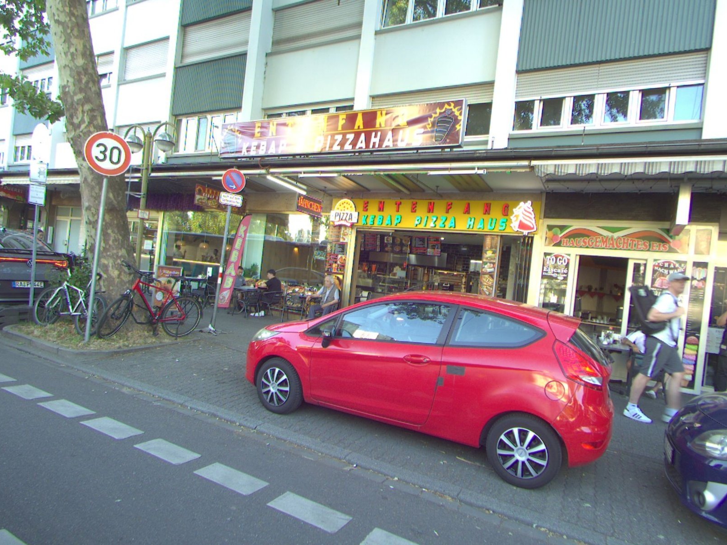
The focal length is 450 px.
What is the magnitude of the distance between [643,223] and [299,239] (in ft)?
26.1

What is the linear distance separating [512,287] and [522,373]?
31.7 feet

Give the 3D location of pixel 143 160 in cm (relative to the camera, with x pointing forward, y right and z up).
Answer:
(1015, -499, 244)

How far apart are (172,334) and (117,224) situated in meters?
1.96

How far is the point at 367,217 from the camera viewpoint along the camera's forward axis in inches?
430

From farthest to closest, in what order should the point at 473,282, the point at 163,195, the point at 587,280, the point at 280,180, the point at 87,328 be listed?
the point at 473,282 → the point at 163,195 → the point at 587,280 → the point at 280,180 → the point at 87,328

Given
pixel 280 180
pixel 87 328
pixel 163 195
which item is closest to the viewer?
pixel 87 328

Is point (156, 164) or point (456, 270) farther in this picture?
point (456, 270)

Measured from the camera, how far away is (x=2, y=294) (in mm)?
7778

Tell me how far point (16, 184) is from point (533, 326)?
59.2ft

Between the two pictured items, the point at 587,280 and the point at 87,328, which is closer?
the point at 87,328

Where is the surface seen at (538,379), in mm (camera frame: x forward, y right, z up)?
(3641, 1421, -839)

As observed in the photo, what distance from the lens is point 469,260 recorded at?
15770mm

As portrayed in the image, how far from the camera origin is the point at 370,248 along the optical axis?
14777 millimetres

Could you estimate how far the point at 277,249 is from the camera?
1365cm

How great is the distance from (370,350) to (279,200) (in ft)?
29.3

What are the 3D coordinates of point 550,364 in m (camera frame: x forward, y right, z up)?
(3.64, 1.51, -0.72)

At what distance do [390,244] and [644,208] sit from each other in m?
7.43

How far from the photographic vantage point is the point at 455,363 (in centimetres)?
390

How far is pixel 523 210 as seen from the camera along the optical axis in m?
9.22

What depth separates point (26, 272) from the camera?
26.5ft

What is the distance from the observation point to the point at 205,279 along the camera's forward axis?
1292 cm
